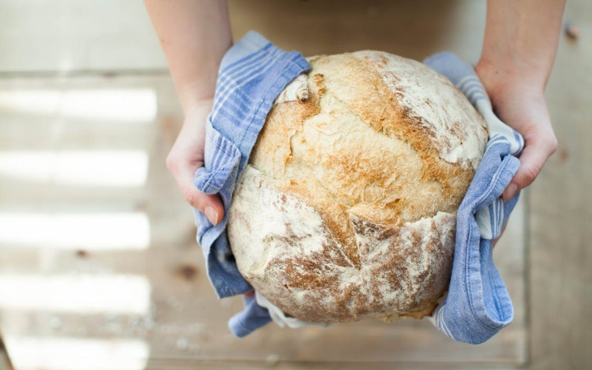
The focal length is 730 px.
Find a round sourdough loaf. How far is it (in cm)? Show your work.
Location: (357, 191)
Opposite edges: (296, 316), (416, 63)
Size in the image = sqrt((416 - 296)^2 + (316 - 63)^2) = 280 px
Real size: about 25.0 cm
Distance from the camera = focal length * real size / size in the image = 730 * 25.0 / 280 = 65.2 cm
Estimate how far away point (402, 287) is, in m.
0.65
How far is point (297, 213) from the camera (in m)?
0.64
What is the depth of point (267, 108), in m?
0.66
